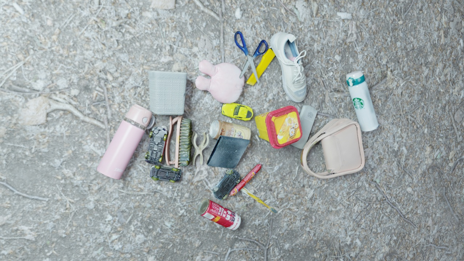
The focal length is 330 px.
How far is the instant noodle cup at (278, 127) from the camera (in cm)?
103.7
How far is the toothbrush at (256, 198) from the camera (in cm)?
109.9
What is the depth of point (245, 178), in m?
1.054
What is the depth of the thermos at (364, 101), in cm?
121.4
